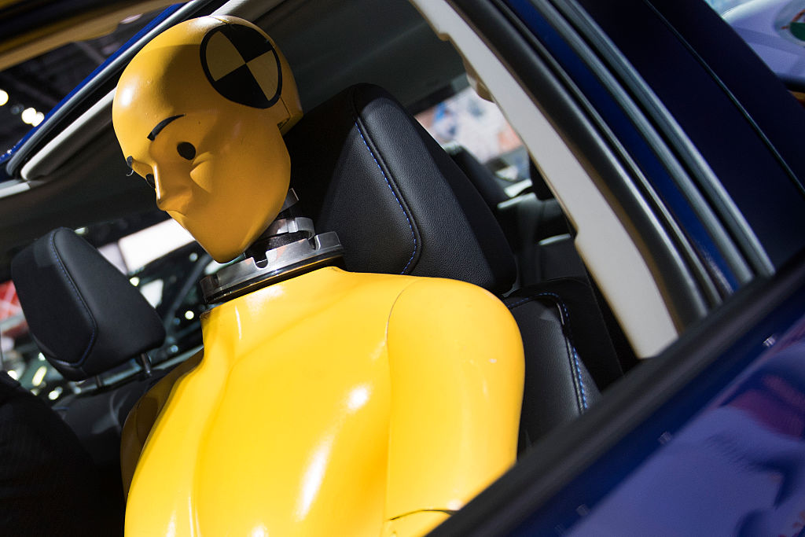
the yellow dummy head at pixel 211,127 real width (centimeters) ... 17
